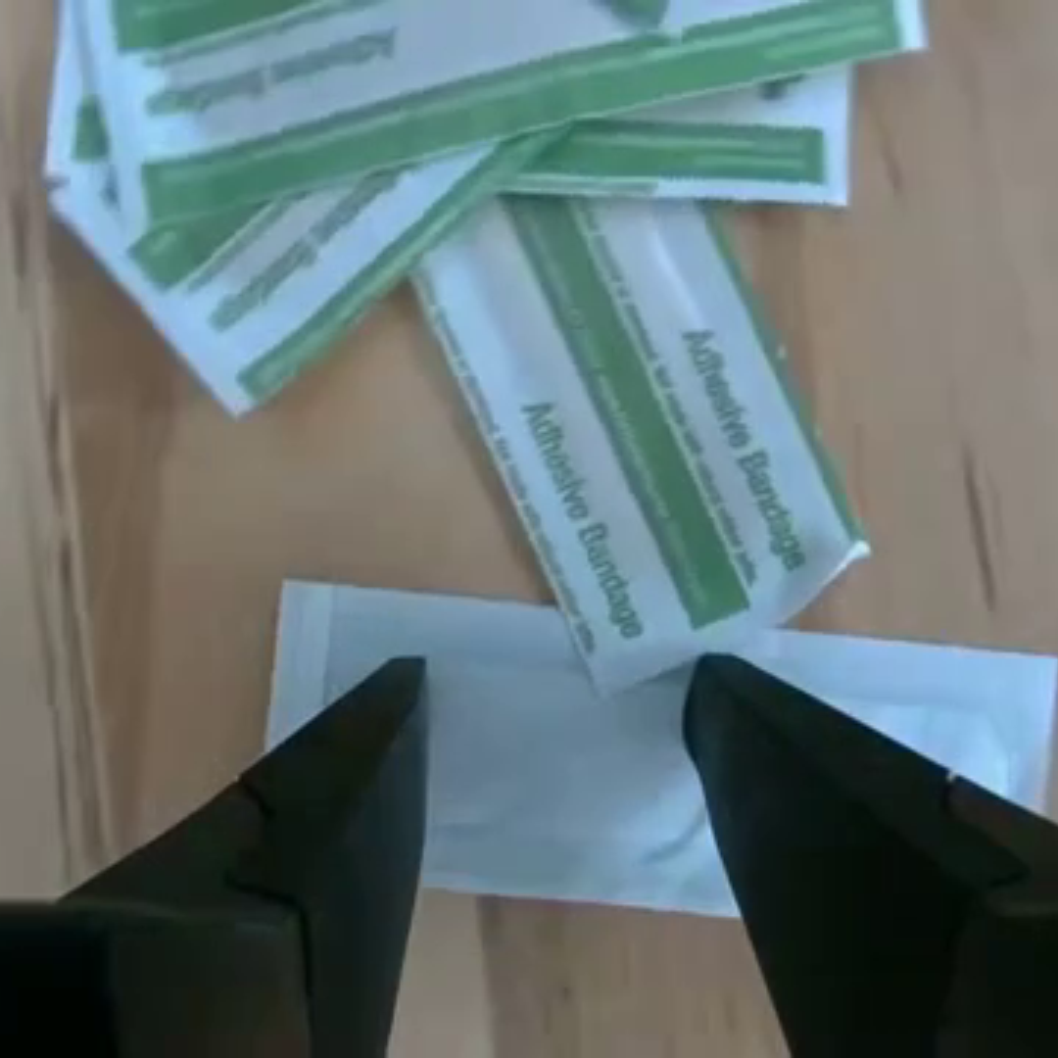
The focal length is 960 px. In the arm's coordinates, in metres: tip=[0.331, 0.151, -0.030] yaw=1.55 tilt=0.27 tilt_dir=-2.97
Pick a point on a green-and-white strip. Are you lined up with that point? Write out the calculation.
Green-and-white strip: at (677, 489)
Going straight down, the gripper lands at: (579, 692)
Offset right in the image ≈ 0.011 m
Offset up in the image ≈ 0.023 m
Image right, in the arm's axes = (cos(yaw), sin(yaw)) = (cos(1.55), sin(1.55)) = (0.021, 1.000)
Image up, in the arm's axes = (-sin(yaw), cos(yaw)) = (-1.000, 0.021)
Move = offset right × image right + offset up × image up = 0.011 × (0.021, 1.000) + 0.023 × (-1.000, 0.021) = (-0.023, 0.011) m
New position = tip + move = (0.331, 0.151) + (-0.023, 0.011) = (0.308, 0.162) m
Length of the move = √((-0.023)² + 0.011²) = 0.025 m
Lined up (within 0.02 m)? 0.025 ≥ 0.02, so no
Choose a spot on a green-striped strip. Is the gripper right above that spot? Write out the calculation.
Green-striped strip: at (551, 221)
Going straight down, the gripper lands at: (579, 692)
Offset right in the image ≈ -0.003 m
Offset up in the image ≈ 0.052 m
Image right, in the arm's axes = (cos(yaw), sin(yaw)) = (cos(1.55), sin(1.55)) = (0.021, 1.000)
Image up, in the arm's axes = (-sin(yaw), cos(yaw)) = (-1.000, 0.021)
Move = offset right × image right + offset up × image up = -0.003 × (0.021, 1.000) + 0.052 × (-1.000, 0.021) = (-0.052, -0.002) m
New position = tip + move = (0.331, 0.151) + (-0.052, -0.002) = (0.279, 0.149) m
Length of the move = √((-0.052)² + (-0.002)²) = 0.052 m
Lined up (within 0.02 m)? 0.052 ≥ 0.02, so no
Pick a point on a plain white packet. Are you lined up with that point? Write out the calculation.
Plain white packet: at (571, 821)
Going straight down, the gripper lands at: (579, 692)
Offset right in the image ≈ -0.001 m
Offset up in the image ≈ -0.016 m
Image right, in the arm's axes = (cos(yaw), sin(yaw)) = (cos(1.55), sin(1.55)) = (0.021, 1.000)
Image up, in the arm's axes = (-sin(yaw), cos(yaw)) = (-1.000, 0.021)
Move = offset right × image right + offset up × image up = -0.001 × (0.021, 1.000) + (-0.016) × (-1.000, 0.021) = (0.016, -0.001) m
New position = tip + move = (0.331, 0.151) + (0.016, -0.001) = (0.347, 0.150) m
Length of the move = √(0.016² + (-0.001)²) = 0.016 m
Lined up (within 0.02 m)? 0.016 < 0.02, so yes
